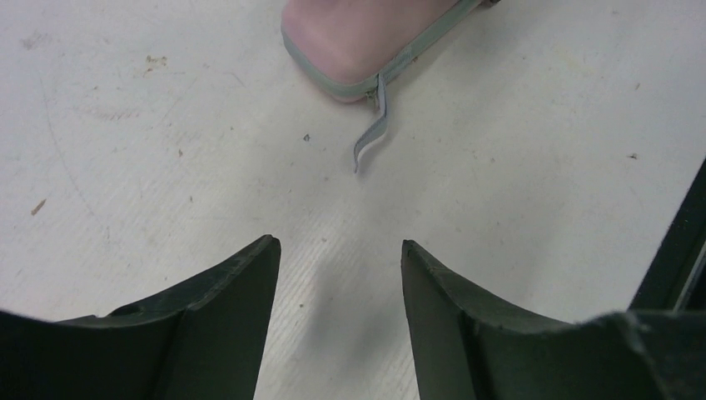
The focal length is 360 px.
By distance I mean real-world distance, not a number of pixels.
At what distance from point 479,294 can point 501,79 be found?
0.20 metres

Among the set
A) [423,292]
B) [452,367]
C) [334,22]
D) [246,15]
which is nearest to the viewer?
[452,367]

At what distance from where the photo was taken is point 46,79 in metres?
0.26

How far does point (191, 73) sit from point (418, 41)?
6.26 inches

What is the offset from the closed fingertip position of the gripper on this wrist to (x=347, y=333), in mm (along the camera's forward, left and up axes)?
(65, -3, -60)

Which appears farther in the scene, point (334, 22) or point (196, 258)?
point (196, 258)

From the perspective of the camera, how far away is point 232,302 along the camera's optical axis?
9.4 cm

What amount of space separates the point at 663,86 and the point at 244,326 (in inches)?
11.75

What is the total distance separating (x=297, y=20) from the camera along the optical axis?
0.681 feet

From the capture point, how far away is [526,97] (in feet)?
0.79

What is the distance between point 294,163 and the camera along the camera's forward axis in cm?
23.8

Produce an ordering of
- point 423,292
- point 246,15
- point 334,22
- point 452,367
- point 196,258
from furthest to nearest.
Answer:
point 246,15 → point 196,258 → point 334,22 → point 423,292 → point 452,367

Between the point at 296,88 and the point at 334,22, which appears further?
the point at 296,88

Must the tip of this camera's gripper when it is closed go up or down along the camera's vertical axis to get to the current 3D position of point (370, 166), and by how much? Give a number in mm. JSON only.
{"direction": "up", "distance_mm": 42}

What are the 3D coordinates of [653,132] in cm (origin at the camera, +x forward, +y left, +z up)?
(23.2, -19.7, 4.7)

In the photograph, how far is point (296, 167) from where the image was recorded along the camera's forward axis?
23.7cm

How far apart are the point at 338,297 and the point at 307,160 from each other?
90 millimetres

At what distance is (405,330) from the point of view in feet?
0.70

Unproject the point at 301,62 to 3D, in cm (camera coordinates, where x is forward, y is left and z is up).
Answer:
(22.5, 3.1, 8.9)

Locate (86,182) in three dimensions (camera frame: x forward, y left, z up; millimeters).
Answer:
(241, 179, 15)

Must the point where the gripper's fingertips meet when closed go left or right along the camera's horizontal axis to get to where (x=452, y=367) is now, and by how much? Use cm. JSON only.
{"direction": "right", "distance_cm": 2.6}

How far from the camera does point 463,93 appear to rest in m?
0.24

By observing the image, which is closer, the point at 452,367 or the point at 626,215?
the point at 452,367

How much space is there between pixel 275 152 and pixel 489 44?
0.17 meters

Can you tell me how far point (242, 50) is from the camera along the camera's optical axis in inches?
10.15

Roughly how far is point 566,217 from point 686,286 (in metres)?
0.08

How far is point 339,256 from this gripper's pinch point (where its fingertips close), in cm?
7.6
